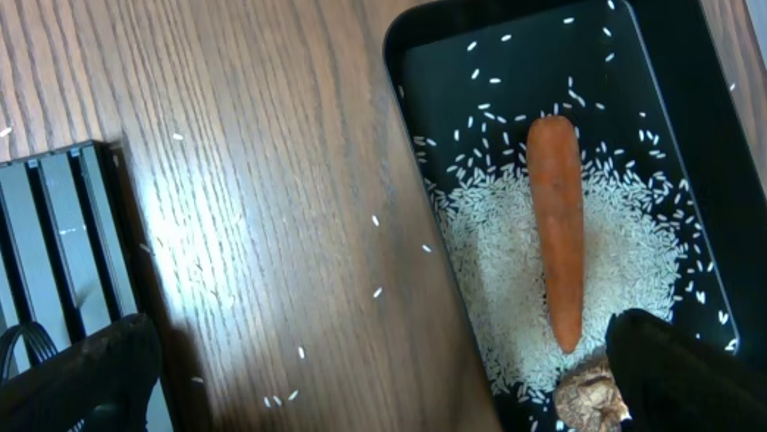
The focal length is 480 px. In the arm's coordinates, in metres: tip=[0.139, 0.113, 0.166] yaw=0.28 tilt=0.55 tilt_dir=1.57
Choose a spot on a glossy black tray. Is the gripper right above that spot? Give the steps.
Glossy black tray: at (713, 124)
Going straight down, the gripper lands at: (331, 248)
Offset right in the picture ~ 0.219 m
Offset up in the picture ~ 0.073 m
Picture right, in the arm's axes = (cos(yaw), sin(yaw)) = (cos(0.28), sin(0.28)) = (0.961, 0.276)
Picture up, in the arm's axes = (-sin(yaw), cos(yaw)) = (-0.276, 0.961)
Move = offset right * picture right + offset up * picture up = 0.219 * (0.961, 0.276) + 0.073 * (-0.276, 0.961) = (0.190, 0.131) m
Target = tip + move = (0.139, 0.113) + (0.190, 0.131) = (0.329, 0.244) m
Distance to move = sqrt(0.190**2 + 0.131**2) = 0.231 m
Lined up (within 0.02 m)? 0.231 >= 0.02, so no
